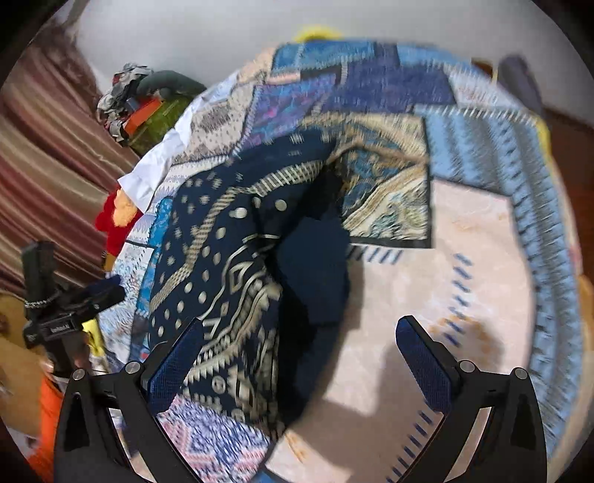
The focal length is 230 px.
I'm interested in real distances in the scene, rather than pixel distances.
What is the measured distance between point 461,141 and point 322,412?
30.9cm

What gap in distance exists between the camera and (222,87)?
0.54 m

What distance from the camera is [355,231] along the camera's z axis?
20.4 centimetres

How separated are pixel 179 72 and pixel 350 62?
149.8cm

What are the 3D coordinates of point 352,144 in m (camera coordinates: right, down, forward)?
(0.058, -0.118, 0.230)

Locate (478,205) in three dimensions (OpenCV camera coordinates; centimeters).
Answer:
(17.0, -4.3, 16.5)

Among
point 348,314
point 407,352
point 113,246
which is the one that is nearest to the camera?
point 407,352

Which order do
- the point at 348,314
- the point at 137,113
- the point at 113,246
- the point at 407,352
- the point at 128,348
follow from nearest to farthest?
the point at 407,352
the point at 348,314
the point at 128,348
the point at 113,246
the point at 137,113

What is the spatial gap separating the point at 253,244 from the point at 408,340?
0.379 ft

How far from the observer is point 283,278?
0.558 ft

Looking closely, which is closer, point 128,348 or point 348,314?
point 348,314

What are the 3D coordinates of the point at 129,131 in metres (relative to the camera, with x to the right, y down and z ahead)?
(-1.175, -0.816, 1.079)

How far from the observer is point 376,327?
162 mm

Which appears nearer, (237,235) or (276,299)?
(276,299)

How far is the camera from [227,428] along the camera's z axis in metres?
0.17

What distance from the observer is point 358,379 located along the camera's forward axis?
0.483ft

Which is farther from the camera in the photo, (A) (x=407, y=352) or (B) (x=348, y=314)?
(B) (x=348, y=314)

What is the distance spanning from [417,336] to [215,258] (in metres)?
0.14

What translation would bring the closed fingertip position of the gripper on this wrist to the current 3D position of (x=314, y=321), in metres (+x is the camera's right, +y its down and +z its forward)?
(0.009, 0.015, 0.030)

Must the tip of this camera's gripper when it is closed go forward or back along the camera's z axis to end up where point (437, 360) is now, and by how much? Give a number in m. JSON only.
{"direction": "back", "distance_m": 0.065}

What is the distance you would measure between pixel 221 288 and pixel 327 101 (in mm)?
306

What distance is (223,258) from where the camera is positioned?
0.16 metres

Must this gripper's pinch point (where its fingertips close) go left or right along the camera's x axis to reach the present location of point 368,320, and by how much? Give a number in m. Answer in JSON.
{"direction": "right", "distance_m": 0.053}

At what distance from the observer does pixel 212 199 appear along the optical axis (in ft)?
0.61

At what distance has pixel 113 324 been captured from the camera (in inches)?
13.46

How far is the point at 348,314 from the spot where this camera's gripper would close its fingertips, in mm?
62

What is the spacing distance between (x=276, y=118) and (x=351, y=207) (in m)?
0.32
